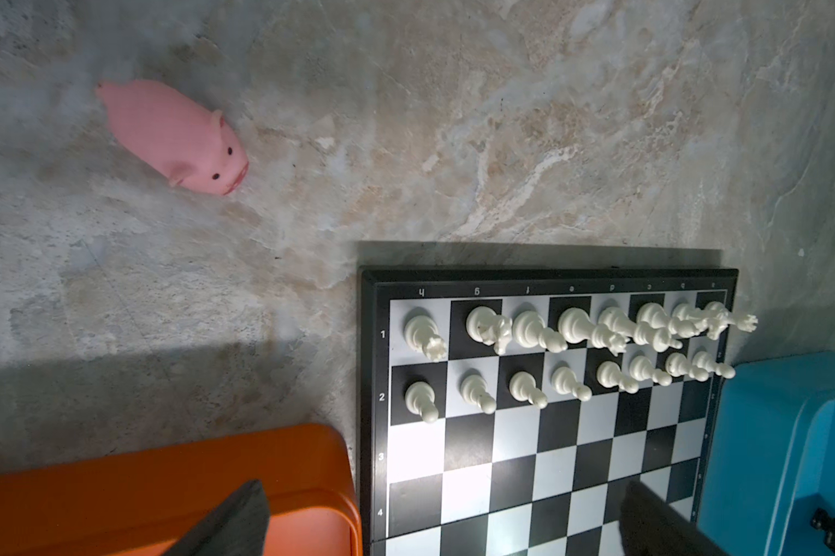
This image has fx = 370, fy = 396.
left-right and up-down from the tool axis to the orange tray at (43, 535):
left 0.137 m, down 0.041 m
wrist image vertical delta from the gripper's centerline to the pink pig toy:
up 0.073 m
the pink pig toy camera range:
0.139 m
the pink pig toy left-right offset from the gripper axis:
left 0.096 m
